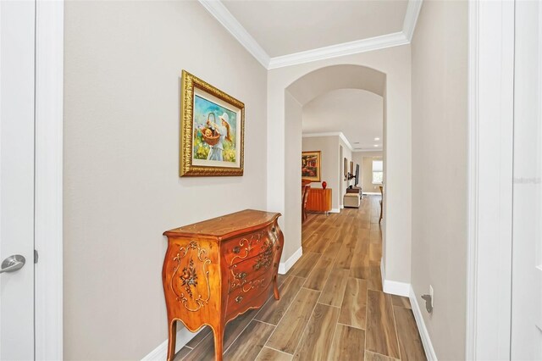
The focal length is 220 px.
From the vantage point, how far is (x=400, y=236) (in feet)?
7.23

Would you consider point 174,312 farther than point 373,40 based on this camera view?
No

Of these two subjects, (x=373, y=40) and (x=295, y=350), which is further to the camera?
(x=373, y=40)

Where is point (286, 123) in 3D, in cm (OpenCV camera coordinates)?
(19, -71, 277)

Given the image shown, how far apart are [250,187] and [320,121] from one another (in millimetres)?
4282

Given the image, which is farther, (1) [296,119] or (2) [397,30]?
(1) [296,119]

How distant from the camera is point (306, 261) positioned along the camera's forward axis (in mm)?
3051

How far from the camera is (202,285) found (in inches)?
50.4

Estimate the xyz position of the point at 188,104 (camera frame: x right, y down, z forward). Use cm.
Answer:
(-56, -51, 150)

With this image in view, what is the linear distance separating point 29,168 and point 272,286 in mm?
2013

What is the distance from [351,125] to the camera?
21.5 ft

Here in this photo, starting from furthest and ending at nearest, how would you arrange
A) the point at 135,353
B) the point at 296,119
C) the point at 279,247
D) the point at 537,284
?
the point at 296,119 > the point at 279,247 > the point at 135,353 > the point at 537,284

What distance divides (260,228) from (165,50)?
132 centimetres

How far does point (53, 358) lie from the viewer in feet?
2.83

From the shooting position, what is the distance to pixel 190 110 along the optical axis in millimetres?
1522

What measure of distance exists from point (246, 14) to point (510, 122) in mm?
1999

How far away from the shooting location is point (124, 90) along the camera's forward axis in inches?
45.2

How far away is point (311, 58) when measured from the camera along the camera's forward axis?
252 centimetres

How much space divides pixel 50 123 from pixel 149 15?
34.0 inches

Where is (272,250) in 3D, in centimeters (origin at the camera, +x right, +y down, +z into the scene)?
(1, 56, 178)

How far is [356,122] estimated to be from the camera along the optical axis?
613 centimetres

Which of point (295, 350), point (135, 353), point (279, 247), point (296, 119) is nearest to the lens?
point (135, 353)

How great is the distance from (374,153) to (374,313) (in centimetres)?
1255
